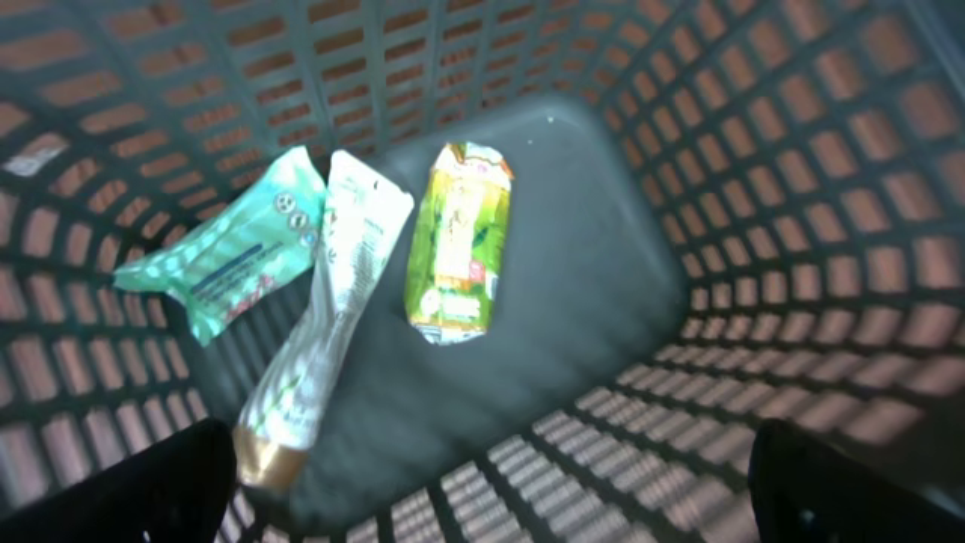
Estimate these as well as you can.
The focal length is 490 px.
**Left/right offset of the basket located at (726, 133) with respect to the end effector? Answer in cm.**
With respect to the gripper tips, the lateral displacement of the basket located at (726, 133) is 15.2 centimeters to the right.

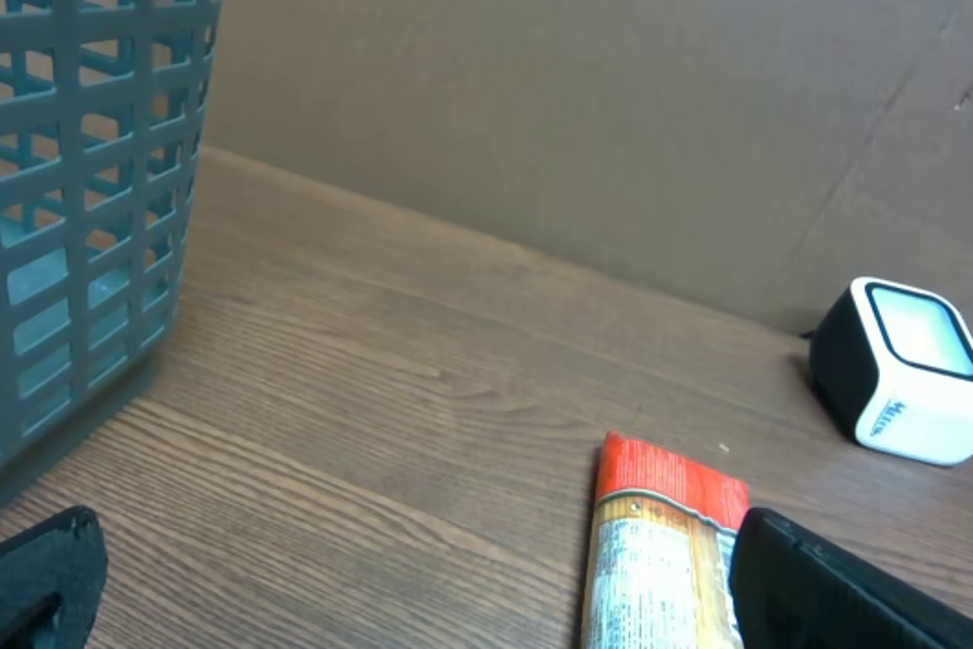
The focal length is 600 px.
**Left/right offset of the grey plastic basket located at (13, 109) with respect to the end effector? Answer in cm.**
With respect to the gripper tips, the lateral displacement of the grey plastic basket located at (13, 109) is 11.4 centimeters to the left.

